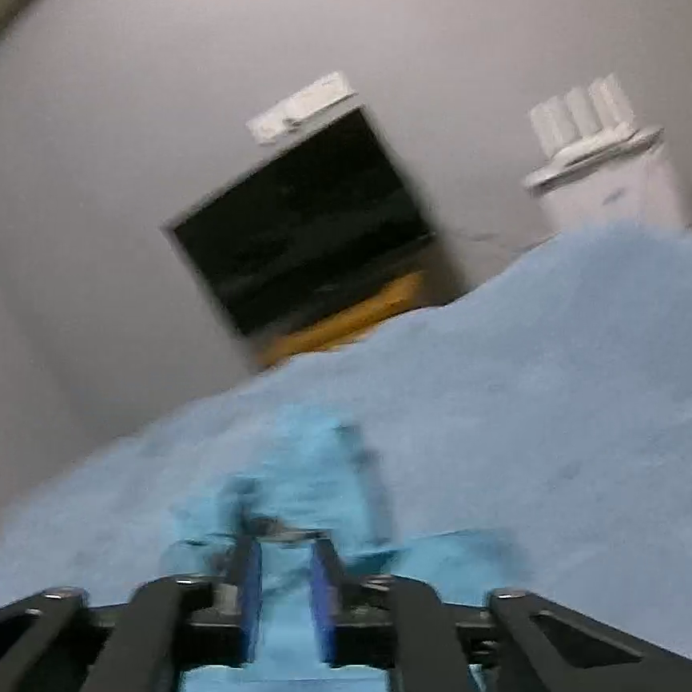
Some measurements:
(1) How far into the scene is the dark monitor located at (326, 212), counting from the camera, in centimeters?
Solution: ~167.5 cm
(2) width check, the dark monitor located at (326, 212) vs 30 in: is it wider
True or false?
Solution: false
